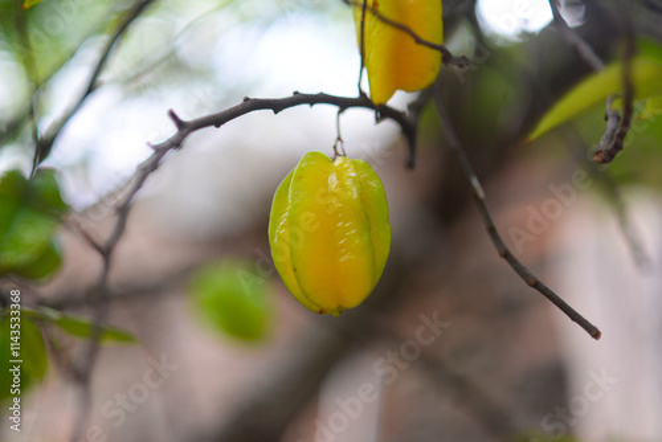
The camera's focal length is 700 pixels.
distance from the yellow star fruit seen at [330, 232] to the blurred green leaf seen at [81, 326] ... 19 cm
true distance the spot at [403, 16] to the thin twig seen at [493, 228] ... 13 cm
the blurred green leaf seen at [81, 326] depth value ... 46 cm
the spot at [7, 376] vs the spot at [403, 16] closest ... the spot at [403, 16]
